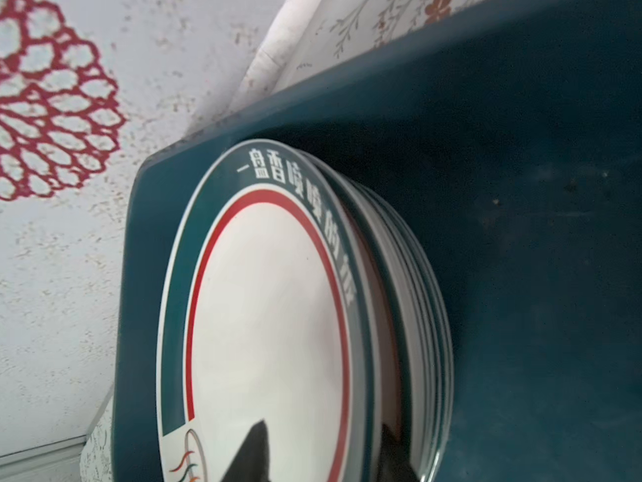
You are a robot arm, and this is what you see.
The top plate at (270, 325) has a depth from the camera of 15.2 cm.
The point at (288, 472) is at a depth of 13.0 cm.
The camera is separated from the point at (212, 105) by 29.8 cm.
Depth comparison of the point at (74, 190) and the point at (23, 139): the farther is the point at (74, 190).
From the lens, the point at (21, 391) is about 49.8 cm away.
